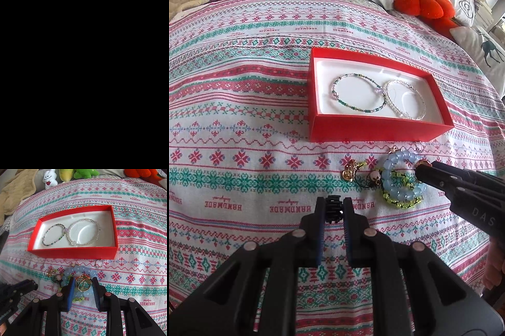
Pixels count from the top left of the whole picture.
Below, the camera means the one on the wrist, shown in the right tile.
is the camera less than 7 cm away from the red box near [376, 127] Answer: no
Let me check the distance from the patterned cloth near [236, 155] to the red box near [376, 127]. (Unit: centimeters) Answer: ~14.4 cm
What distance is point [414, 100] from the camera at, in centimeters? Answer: ~18.2 cm
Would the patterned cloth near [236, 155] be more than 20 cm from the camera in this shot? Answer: no
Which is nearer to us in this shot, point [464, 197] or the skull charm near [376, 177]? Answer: point [464, 197]
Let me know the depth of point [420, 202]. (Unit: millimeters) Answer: ~180 mm
